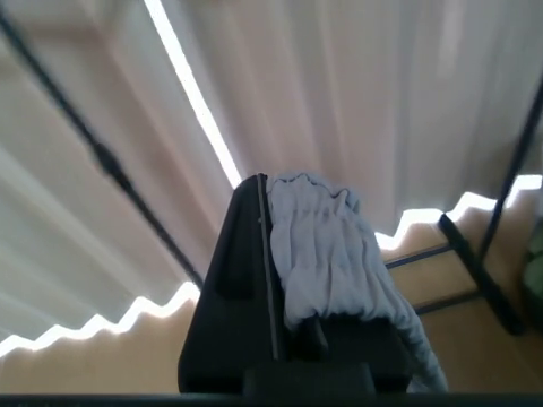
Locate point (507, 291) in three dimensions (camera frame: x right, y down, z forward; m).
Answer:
(0.662, 0.247, 1.083)

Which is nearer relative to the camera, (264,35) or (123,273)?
(264,35)

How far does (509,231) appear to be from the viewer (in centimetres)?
118.6

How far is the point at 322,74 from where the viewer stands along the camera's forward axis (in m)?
0.75

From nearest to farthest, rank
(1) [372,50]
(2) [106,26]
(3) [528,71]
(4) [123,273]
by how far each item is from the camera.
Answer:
(2) [106,26] < (1) [372,50] < (3) [528,71] < (4) [123,273]

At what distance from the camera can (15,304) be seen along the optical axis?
3.592ft

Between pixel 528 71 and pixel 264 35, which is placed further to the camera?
pixel 528 71

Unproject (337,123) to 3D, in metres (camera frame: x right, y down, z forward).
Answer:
(0.150, -0.185, 0.864)

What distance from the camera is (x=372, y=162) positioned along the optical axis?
98.4 cm

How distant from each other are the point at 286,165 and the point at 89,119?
0.46 metres

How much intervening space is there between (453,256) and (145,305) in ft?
3.42

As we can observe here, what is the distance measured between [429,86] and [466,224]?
0.57 metres

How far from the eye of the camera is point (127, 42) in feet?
2.01

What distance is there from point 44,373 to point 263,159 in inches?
43.72

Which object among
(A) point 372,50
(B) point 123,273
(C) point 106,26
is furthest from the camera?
(B) point 123,273

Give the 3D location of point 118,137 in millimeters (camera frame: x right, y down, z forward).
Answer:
(-316, -137, 736)

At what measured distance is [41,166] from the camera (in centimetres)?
73.4

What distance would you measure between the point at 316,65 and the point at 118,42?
1.217 feet

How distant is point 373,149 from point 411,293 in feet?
1.58

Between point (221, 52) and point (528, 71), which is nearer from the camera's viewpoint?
point (221, 52)

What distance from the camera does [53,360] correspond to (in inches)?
49.69

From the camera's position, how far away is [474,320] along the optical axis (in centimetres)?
106.3

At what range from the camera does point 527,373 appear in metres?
0.96
